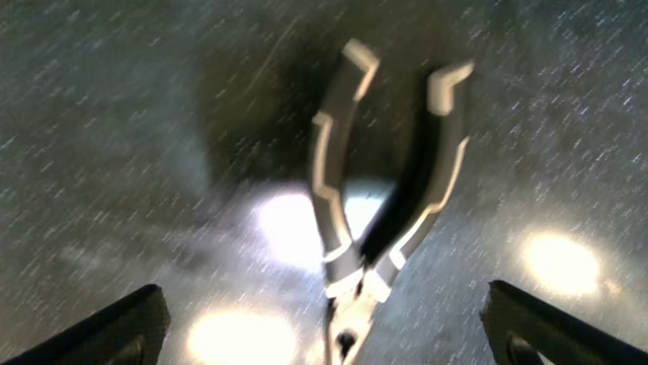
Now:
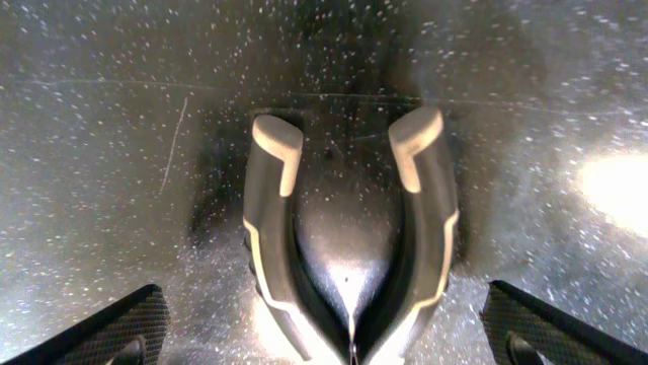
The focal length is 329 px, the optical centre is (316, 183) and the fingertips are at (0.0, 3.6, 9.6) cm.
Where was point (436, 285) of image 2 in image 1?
[445, 191]
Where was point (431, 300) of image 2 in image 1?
[438, 205]
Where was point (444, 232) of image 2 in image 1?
[458, 150]
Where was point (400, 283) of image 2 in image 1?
[414, 195]
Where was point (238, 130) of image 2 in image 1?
[324, 52]
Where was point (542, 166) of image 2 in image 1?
[518, 129]
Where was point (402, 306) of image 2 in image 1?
[416, 210]
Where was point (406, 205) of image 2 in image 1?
[430, 135]
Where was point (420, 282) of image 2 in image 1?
[435, 187]
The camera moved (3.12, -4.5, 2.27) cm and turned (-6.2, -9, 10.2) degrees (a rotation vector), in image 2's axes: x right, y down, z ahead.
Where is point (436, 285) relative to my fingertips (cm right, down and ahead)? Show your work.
In image 1: (445, 191)
Lens distortion: small
Without the rotation = (445, 191) rotated by (6.2, 9, -10.2) degrees = (506, 125)
Disparity in y = 125 − 285 = -160 px
Pixels from centre = 125 − 183 = -58 px
Depth = (focal length × move down − pixels from centre × move ahead) / disparity = (329 × (-4.5) − (-58) × 2.27) / (-160) = (-1480.5 − (-131.66)) / (-160) = -1348.84 / (-160) = 8.4 cm
Right of the camera = (x − centre x) × depth / focal length = (436 − 316) × 8.4 / 329 = 3.1 cm
Down from the camera = (y − centre y) × depth / focal length = (285 − 183) × 8.4 / 329 = 2.6 cm
Offset = (right, down, depth) − fingertips = (3.1, 2.6, 8.4) − (0.0, 3.6, 9.6) = (3.1, -1.0, -1.2) cm
Between the fingers? maybe
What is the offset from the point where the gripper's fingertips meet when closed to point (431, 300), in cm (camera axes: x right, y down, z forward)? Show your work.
In image 1: (438, 205)
Lens distortion: small
Without the rotation = (438, 205) rotated by (6.2, 9, -10.2) degrees = (500, 141)
Disparity in y = 141 − 300 = -159 px
Pixels from centre = 141 − 183 = -42 px
Depth = (focal length × move down − pixels from centre × move ahead) / disparity = (329 × (-4.5) − (-42) × 2.27) / (-159) = (-1480.5 − (-95.34)) / (-159) = -1385.16 / (-159) = 8.7 cm
Right of the camera = (x − centre x) × depth / focal length = (431 − 316) × 8.7 / 329 = 3.0 cm
Down from the camera = (y − centre y) × depth / focal length = (300 − 183) × 8.7 / 329 = 3.1 cm
Offset = (right, down, depth) − fingertips = (3.0, 3.1, 8.7) − (0.0, 3.6, 9.6) = (3.0, -0.5, -0.9) cm
Between the fingers? maybe
